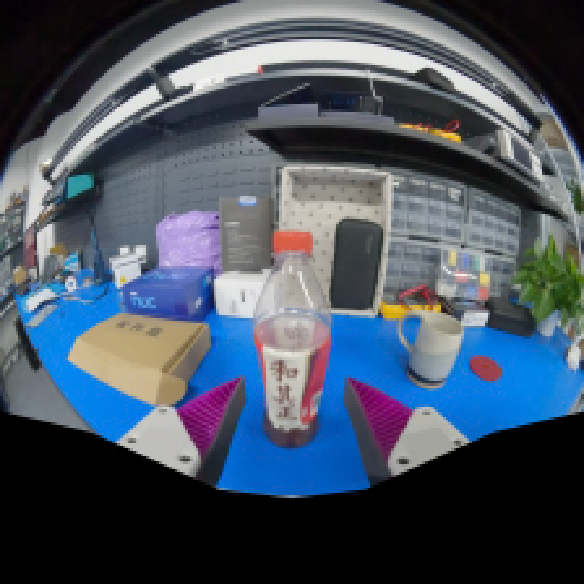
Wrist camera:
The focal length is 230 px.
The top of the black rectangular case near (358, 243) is 22.0 cm above the table.
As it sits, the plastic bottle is 22.5 cm tall.
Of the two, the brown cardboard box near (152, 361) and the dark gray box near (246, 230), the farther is the dark gray box.
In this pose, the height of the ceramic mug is 10.3 cm.
